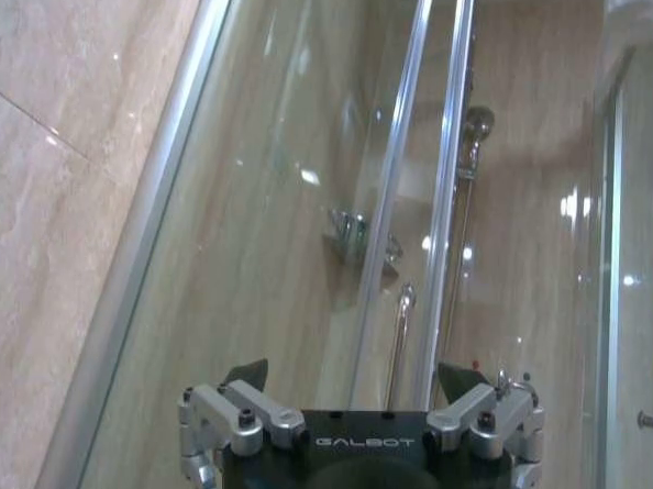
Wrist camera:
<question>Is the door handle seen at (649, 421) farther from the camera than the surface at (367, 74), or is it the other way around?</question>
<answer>Looks like the surface at (367, 74).</answer>
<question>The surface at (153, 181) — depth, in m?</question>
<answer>Roughly 0.550 m.</answer>
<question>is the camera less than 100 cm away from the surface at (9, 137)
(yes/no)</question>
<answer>Yes</answer>
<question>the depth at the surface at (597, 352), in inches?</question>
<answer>Roughly 36.0 in from the viewpoint.</answer>
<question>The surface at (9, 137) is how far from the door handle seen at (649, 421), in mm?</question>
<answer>Roughly 963 mm in a straight line.</answer>
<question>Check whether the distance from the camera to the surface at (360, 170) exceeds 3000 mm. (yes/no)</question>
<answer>No</answer>
